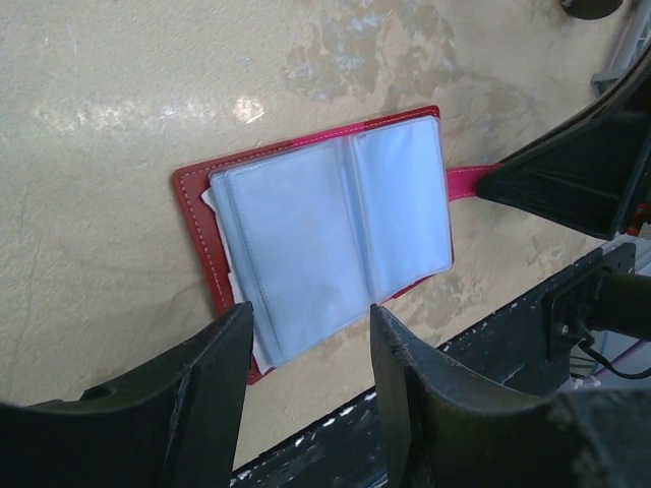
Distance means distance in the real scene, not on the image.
I'm wondering how far the spot at <69, 61> is from the spot at <59, 97>.
Answer: 1.3 centimetres
How distant is the spot at <565, 28> from the spot at <460, 284>?
a) 13.2 centimetres
b) 22.6 centimetres
Answer: b
Next, the distance between the spot at <372, 53> and the spot at <239, 263>.
a) 29.4 centimetres
b) 19.5 centimetres
c) 13.0 centimetres
Answer: c
which is deeper the spot at <228, 68> or the spot at <372, 53>
a) the spot at <228, 68>
b) the spot at <372, 53>
Answer: b
